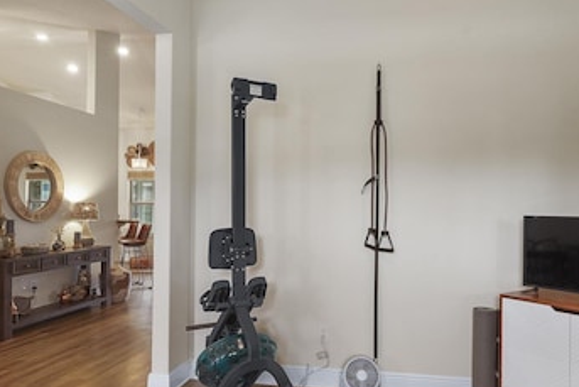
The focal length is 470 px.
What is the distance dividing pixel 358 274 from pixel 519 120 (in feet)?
4.92

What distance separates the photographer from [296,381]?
3.34 metres

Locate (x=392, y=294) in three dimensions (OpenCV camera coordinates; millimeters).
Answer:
(725, 704, 3200)

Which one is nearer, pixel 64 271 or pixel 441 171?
pixel 441 171

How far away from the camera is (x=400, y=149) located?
10.5ft

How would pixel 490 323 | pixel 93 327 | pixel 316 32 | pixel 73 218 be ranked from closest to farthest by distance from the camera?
pixel 490 323, pixel 316 32, pixel 93 327, pixel 73 218

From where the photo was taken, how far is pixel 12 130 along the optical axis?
523 centimetres

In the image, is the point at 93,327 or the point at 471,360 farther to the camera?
the point at 93,327

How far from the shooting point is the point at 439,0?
3164 millimetres

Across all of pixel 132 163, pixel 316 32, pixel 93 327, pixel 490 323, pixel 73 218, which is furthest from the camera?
pixel 132 163

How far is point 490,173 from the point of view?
3048 mm

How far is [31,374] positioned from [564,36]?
177 inches

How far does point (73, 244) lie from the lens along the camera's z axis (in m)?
6.00

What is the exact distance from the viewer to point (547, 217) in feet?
8.91

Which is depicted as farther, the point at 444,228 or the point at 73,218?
the point at 73,218

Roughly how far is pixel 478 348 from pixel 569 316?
2.13ft

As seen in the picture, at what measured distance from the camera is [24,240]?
546 cm

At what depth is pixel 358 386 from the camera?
10.0ft

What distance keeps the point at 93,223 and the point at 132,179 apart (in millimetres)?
5096

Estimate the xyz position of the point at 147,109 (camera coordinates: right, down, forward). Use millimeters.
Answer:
(-2907, -1752, 9962)

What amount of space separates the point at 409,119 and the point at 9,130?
4.30m

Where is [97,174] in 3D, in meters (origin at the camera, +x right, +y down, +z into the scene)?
(-2.53, -0.24, 6.41)

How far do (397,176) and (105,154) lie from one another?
4.65 meters
